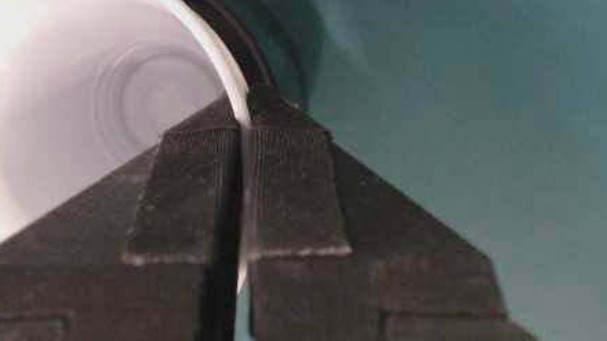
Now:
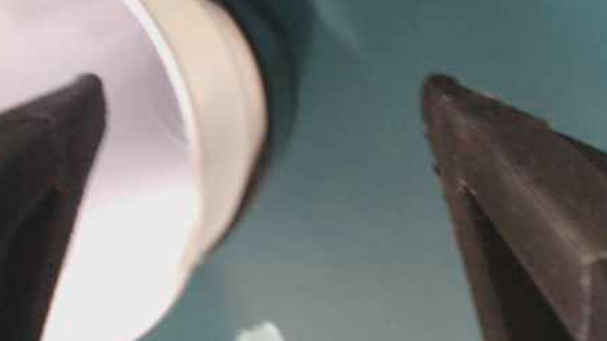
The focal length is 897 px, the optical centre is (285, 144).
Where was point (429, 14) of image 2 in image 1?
[437, 33]
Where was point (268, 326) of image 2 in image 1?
hidden
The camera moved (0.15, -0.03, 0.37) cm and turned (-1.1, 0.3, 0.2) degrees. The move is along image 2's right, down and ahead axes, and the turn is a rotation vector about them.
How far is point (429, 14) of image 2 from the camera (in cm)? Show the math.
Same point in image 1: (437, 33)
Lens distortion: small
With the camera's turn undone = (437, 33) rotated by (1.1, -0.3, -0.2) degrees = (432, 15)
Parallax in x = 432 - 429 = 3 px, too small to triangulate
Depth ~ 23.5 cm
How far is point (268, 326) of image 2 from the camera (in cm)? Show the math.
Same point in image 1: hidden, so can't triangulate
Depth ~ 25.6 cm
